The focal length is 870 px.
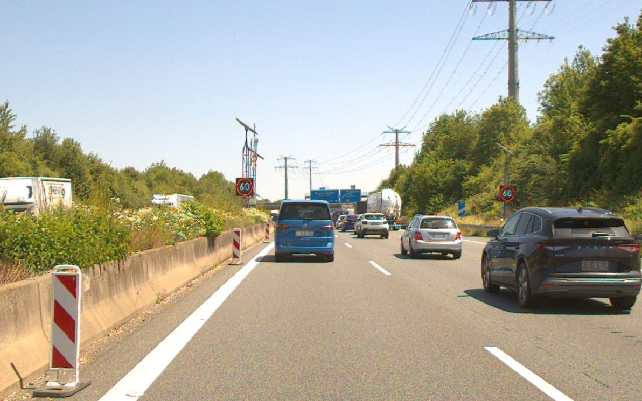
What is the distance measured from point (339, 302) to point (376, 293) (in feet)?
5.63

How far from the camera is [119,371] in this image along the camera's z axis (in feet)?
27.1

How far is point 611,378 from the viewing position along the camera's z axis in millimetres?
8066

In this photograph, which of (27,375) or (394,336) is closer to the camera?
(27,375)

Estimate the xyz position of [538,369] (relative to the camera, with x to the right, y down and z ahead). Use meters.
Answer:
(2.13, 1.58, 8.47)

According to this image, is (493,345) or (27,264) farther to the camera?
(493,345)

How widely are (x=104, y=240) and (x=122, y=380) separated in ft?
14.7

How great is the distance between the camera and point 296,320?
12.3 meters

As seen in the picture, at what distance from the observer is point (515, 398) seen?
7.16m

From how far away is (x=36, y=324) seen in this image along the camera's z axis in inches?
328

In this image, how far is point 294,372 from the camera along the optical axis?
8265 mm

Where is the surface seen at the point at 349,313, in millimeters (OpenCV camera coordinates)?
(436, 1631, 13118)

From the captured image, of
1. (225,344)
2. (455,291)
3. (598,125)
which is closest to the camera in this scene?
(225,344)

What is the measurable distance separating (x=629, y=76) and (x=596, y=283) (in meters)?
45.4

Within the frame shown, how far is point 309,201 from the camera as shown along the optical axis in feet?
87.8

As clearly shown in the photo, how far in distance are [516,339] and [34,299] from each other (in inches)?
221

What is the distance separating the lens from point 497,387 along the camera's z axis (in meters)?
7.56

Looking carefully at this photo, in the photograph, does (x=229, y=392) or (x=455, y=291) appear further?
(x=455, y=291)

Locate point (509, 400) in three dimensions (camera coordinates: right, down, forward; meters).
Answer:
(1.52, 1.55, 7.01)

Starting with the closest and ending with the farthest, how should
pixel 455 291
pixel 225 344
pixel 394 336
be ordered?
pixel 225 344, pixel 394 336, pixel 455 291

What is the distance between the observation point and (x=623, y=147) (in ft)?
172

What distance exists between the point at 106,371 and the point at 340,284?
34.7ft

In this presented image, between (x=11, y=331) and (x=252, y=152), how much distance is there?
53.9 metres
